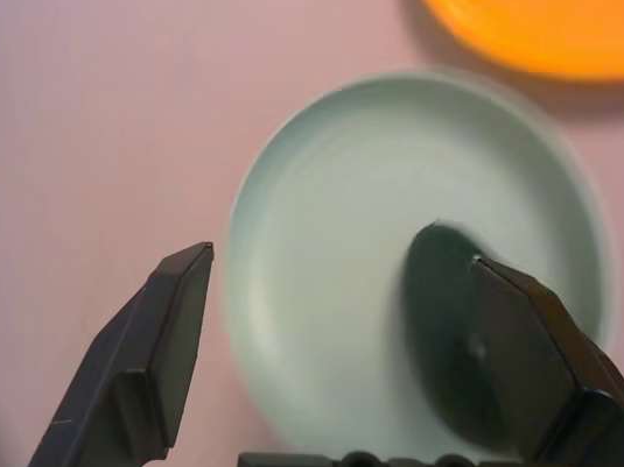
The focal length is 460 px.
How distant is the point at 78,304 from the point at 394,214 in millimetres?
340

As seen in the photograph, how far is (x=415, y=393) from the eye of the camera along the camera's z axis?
21.3 cm

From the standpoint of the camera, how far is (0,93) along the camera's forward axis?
0.535 m

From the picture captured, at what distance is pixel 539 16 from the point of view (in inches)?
7.41

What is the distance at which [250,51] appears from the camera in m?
0.298

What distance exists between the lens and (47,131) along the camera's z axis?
473 mm

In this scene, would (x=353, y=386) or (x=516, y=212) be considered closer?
(x=516, y=212)

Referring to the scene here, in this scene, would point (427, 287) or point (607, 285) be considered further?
point (427, 287)

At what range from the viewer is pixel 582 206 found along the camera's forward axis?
183mm

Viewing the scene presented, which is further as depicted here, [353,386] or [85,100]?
[85,100]

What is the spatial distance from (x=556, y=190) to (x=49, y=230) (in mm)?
469

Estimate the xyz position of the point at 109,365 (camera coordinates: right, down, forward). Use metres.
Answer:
(-0.035, 0.023, 0.078)

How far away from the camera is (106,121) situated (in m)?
0.407

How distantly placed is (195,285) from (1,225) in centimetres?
54.7

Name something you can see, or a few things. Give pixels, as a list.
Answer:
- avocado (440, 309)

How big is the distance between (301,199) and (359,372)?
0.327 ft

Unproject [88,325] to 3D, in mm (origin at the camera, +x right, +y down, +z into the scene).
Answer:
(-206, 85, 418)

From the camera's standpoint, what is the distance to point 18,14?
53.4 centimetres
